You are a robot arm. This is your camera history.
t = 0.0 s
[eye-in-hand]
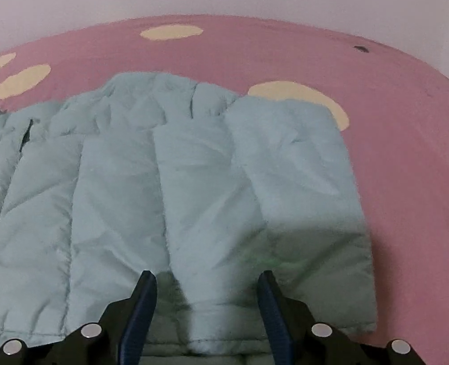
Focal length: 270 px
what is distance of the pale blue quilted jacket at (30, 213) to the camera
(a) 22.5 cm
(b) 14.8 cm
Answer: b
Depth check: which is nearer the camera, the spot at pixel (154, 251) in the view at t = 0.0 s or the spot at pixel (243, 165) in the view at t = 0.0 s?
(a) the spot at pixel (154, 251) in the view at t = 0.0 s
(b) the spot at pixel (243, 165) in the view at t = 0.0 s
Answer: a
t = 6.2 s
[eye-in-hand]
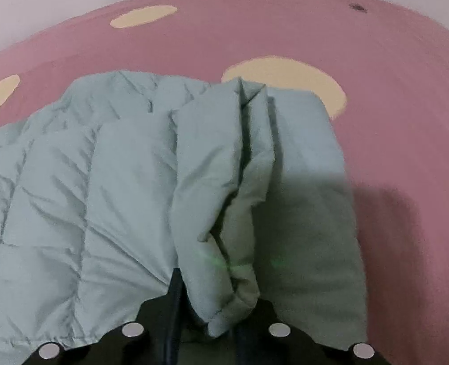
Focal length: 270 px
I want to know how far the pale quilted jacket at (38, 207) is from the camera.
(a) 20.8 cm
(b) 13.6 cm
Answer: b
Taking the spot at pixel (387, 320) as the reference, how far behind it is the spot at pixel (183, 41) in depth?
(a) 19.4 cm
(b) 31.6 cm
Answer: a
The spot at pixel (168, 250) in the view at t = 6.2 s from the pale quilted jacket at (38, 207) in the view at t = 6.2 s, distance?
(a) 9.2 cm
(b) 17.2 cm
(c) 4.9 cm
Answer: a
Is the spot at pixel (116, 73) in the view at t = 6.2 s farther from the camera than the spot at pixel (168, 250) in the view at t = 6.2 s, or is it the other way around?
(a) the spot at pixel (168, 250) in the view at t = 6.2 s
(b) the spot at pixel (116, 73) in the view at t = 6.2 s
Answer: b
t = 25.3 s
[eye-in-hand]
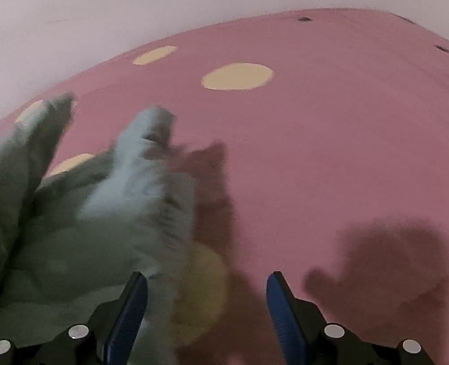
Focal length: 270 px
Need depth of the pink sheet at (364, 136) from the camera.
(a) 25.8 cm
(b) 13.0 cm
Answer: a
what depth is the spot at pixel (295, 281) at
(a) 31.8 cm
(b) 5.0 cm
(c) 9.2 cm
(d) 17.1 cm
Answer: d
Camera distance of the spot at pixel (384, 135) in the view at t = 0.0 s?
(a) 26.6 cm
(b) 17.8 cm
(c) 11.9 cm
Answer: a
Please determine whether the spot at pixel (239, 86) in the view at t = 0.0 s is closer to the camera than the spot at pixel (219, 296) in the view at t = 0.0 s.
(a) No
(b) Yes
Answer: a
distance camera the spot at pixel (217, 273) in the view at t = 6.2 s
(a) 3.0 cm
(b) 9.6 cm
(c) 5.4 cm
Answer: b
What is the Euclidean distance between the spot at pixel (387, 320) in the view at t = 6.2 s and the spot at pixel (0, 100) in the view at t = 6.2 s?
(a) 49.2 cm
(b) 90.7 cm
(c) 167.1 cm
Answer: a
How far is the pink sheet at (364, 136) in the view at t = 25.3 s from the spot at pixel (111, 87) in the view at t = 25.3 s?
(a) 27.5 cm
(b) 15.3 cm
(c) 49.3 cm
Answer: c
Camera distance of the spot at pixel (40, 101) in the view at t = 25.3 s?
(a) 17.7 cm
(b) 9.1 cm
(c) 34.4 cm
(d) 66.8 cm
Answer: d
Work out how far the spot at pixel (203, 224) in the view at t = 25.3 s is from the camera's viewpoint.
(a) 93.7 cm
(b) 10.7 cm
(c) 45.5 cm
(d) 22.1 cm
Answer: d
